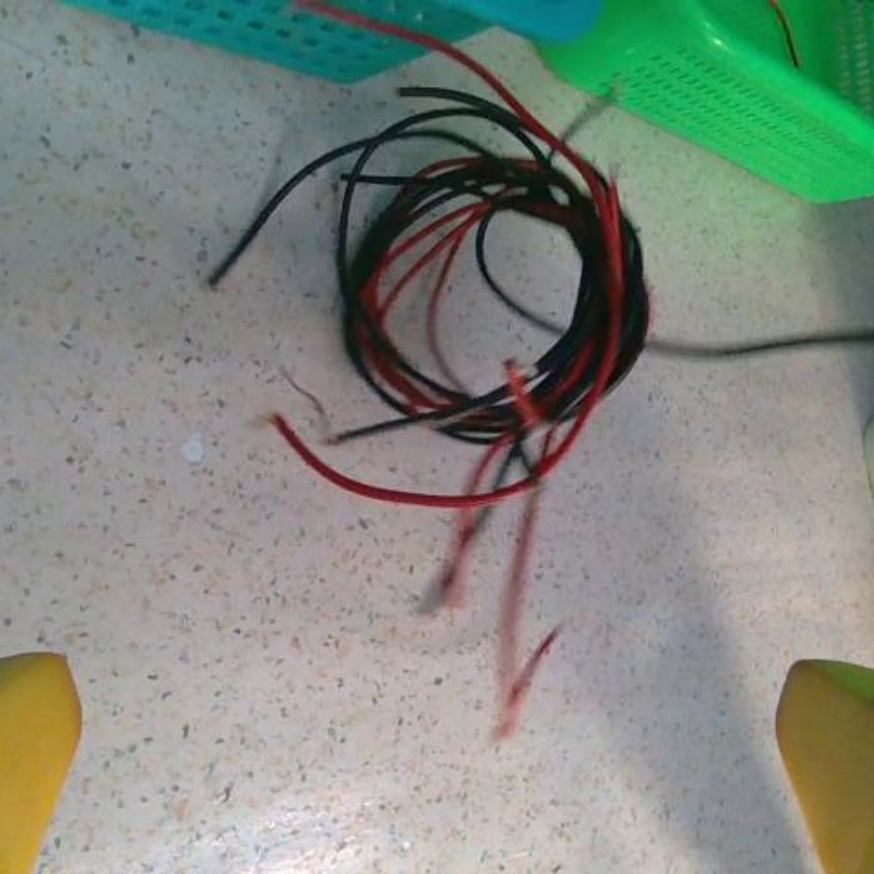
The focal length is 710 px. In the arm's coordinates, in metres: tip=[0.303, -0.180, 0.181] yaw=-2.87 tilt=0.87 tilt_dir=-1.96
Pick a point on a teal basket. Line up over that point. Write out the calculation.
Teal basket: at (272, 31)
Spot straight below the gripper: (121, 614)
Error right in the image ~ 0.026 m
Error up in the image ~ 0.200 m
Image right, in the arm's axes = (cos(yaw), sin(yaw)) = (cos(-2.87), sin(-2.87)) = (-0.963, -0.268)
Image up, in the arm's axes = (-sin(yaw), cos(yaw)) = (0.268, -0.963)
Move = error right * image right + error up * image up = 0.026 * (-0.963, -0.268) + 0.200 * (0.268, -0.963) = (0.029, -0.200) m
Target = tip + move = (0.303, -0.180) + (0.029, -0.200) = (0.332, -0.380) m
Distance to move = sqrt(0.029**2 + (-0.200)**2) = 0.202 m
Lined up before the move (within 0.02 m)? 0.202 >= 0.02, so no
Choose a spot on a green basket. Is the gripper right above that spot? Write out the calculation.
Green basket: at (813, 141)
Spot straight below the gripper: (121, 614)
Error right in the image ~ 0.333 m
Error up in the image ~ 0.253 m
Image right, in the arm's axes = (cos(yaw), sin(yaw)) = (cos(-2.87), sin(-2.87)) = (-0.963, -0.268)
Image up, in the arm's axes = (-sin(yaw), cos(yaw)) = (0.268, -0.963)
Move = error right * image right + error up * image up = 0.333 * (-0.963, -0.268) + 0.253 * (0.268, -0.963) = (-0.253, -0.333) m
Target = tip + move = (0.303, -0.180) + (-0.253, -0.333) = (0.050, -0.513) m
Distance to move = sqrt((-0.253)**2 + (-0.333)**2) = 0.418 m
Lined up (within 0.02 m)? 0.418 >= 0.02, so no
